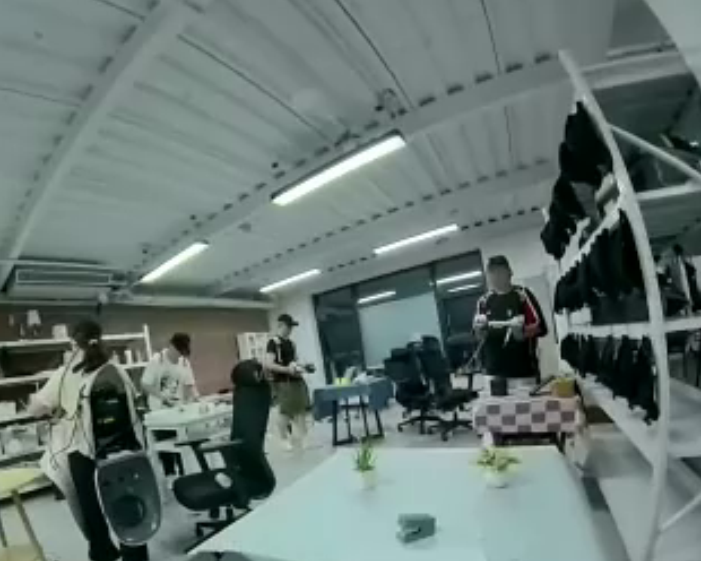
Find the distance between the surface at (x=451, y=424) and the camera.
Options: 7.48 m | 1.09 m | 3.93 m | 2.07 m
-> 3.93 m
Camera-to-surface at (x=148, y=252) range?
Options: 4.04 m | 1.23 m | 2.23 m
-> 4.04 m
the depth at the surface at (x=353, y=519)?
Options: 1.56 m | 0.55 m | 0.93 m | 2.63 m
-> 0.55 m
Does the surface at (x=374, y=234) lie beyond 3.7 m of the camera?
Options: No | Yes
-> Yes
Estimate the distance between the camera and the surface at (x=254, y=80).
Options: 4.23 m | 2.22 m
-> 2.22 m
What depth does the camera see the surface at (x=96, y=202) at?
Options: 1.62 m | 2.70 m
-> 2.70 m
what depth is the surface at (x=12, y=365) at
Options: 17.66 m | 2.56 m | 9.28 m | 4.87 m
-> 2.56 m
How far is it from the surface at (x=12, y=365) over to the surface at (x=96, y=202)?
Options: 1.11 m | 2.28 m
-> 2.28 m
